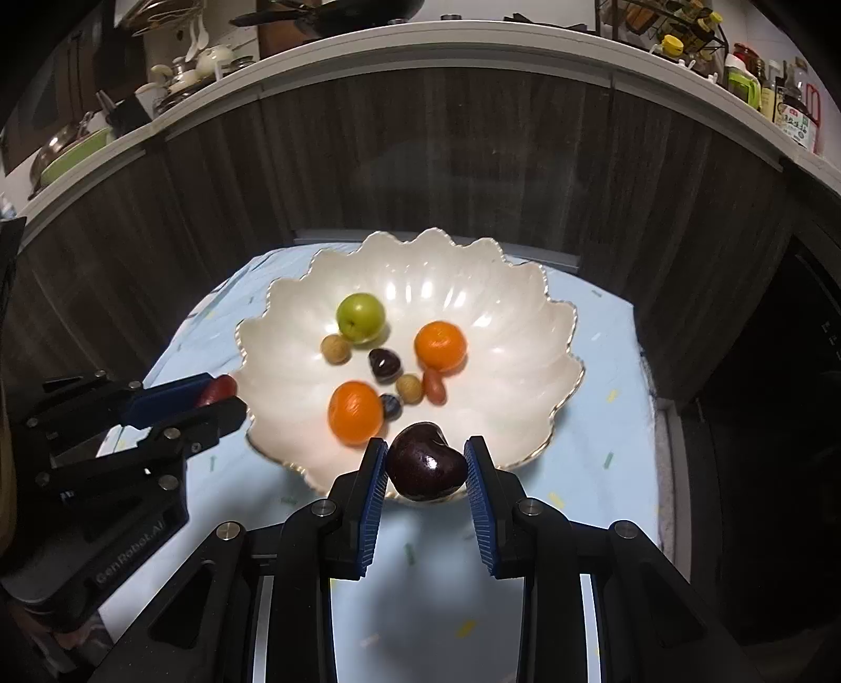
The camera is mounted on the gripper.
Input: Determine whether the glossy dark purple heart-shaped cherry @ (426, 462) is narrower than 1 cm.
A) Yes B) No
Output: B
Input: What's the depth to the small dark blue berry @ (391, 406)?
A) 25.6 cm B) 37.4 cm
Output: A
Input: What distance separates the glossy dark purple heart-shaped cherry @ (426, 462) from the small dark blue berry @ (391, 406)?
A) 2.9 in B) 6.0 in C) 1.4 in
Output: B
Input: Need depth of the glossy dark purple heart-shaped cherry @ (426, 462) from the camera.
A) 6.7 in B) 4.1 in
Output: B
